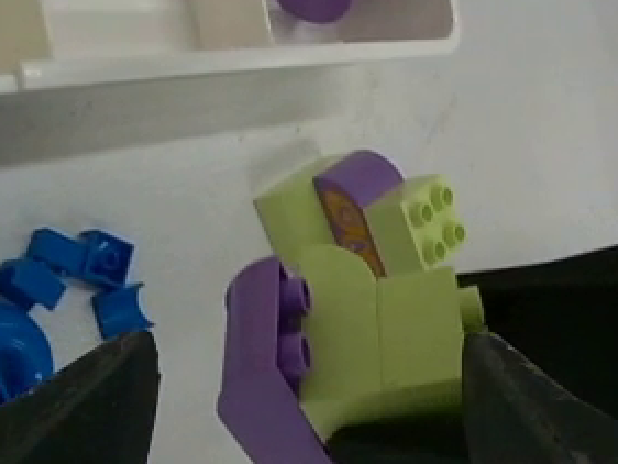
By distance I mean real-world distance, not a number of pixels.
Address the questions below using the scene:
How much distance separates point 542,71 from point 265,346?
39.7 cm

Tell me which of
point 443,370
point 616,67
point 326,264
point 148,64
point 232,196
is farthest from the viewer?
point 616,67

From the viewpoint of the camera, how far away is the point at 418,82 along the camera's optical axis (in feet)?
1.426

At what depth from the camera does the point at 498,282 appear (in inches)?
8.25

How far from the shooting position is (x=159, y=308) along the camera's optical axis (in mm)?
308

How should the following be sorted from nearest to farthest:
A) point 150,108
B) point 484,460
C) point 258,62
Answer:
point 484,460 → point 258,62 → point 150,108

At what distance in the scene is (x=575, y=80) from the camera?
56.4 cm

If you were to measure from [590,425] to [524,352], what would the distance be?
12.6cm

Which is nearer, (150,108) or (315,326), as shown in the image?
(315,326)

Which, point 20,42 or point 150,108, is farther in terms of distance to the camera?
point 150,108

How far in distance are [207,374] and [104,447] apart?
0.207m

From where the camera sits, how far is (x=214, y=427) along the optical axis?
1.052 ft

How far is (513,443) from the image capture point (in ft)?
0.346

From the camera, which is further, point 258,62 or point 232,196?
point 232,196

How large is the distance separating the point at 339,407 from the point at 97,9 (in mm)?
173

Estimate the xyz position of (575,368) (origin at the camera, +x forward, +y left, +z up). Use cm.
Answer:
(21.9, -6.9, -3.5)

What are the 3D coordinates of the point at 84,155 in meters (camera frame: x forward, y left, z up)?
(0.292, 0.075, 0.026)

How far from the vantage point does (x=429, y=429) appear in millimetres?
189

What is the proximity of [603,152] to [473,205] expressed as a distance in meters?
0.176

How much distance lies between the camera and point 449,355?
7.47 inches

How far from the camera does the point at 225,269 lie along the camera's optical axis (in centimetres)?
33.1

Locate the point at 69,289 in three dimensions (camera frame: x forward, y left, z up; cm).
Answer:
(28.4, 7.8, -1.9)

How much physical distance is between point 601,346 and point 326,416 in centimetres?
7.3
